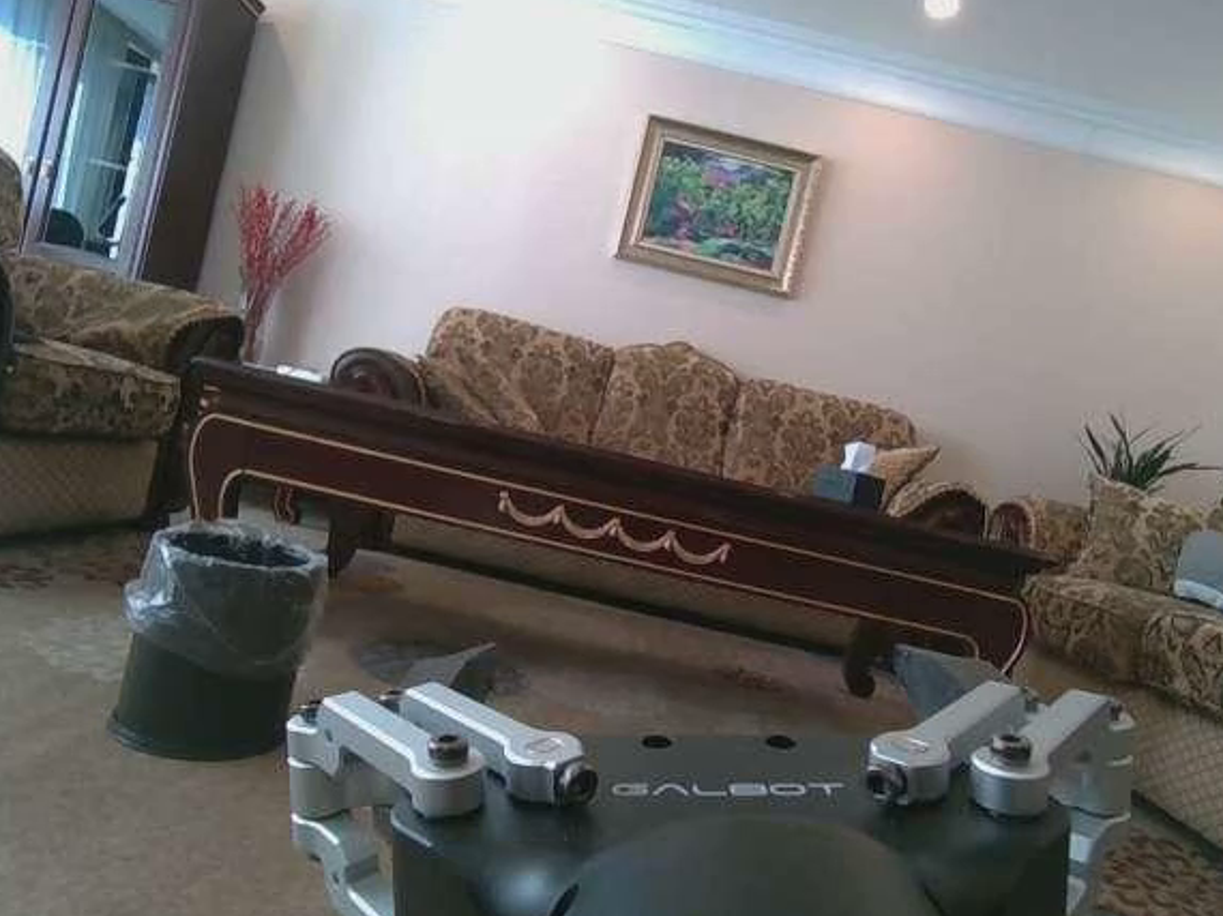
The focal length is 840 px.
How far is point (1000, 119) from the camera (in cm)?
376.5
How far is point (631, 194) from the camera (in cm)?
375.2
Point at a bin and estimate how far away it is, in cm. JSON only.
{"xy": [213, 636], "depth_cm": 107.8}
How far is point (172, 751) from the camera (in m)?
1.08
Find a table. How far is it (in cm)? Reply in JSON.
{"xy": [582, 496], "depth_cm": 163.1}
